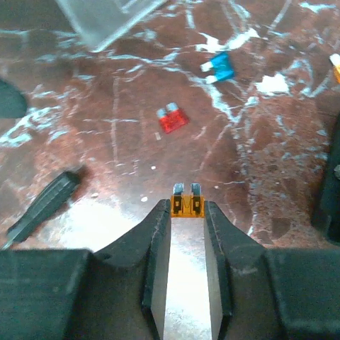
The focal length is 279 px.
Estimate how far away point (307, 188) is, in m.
0.189
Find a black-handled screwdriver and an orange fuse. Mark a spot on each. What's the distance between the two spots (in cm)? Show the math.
Black-handled screwdriver: at (43, 205), depth ≈ 20.3 cm
Orange fuse: at (188, 204), depth ≈ 14.9 cm
Offset in the image plane ≈ 10.7 cm
Depth offset = 20.3 - 14.9 = 5.4 cm
Distance = √(offset in the image plane² + depth offset²) = √(10.7² + 5.4²) = 12.0 cm
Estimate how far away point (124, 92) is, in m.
0.207
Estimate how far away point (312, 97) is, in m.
0.185
